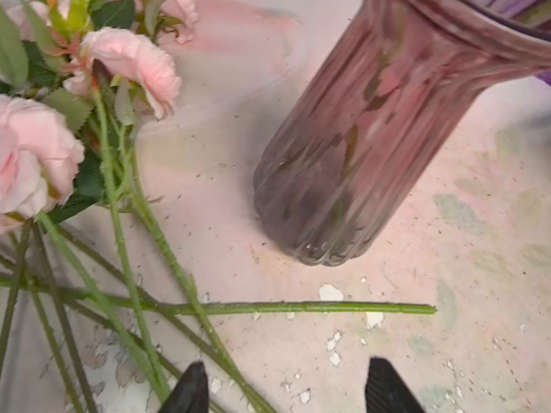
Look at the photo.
- Find the gripper displacement, left-right and up-down in the camera view, that aligns it with the vase near (433, 42). (Unit: cm) Tell me briefly.
- Slide 5 centimeters right and 6 centimeters up.
- Is the big pink bloom near (126, 52) less than 40 centimeters away from the gripper tips or not?
- Yes.
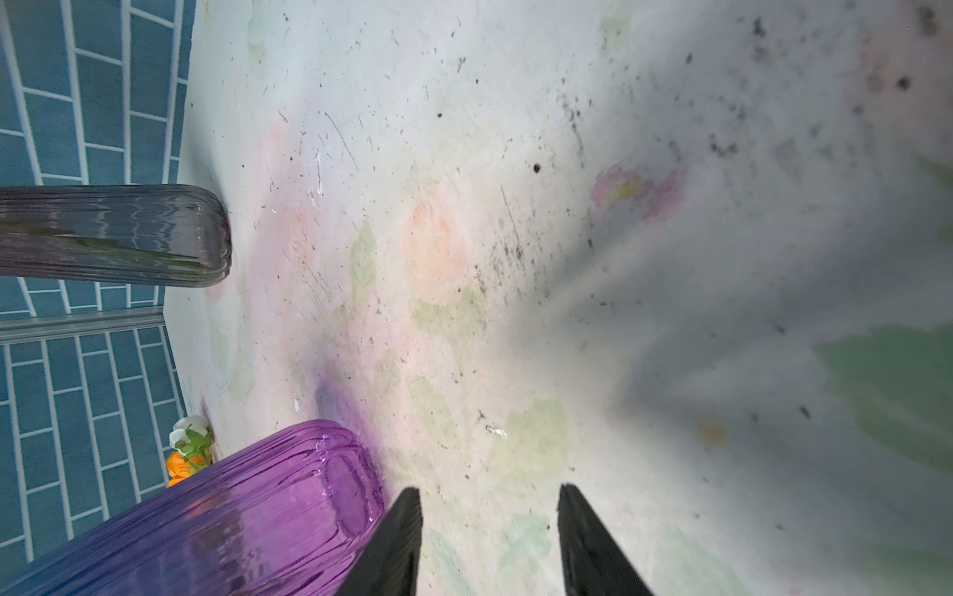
- Find the gripper displacement, left-right and up-down in the camera view, that aligns it with the dark vase near (124, 234). (Unit: cm) Tell me briefly.
- Slide 35 centimeters left and 0 centimeters up.
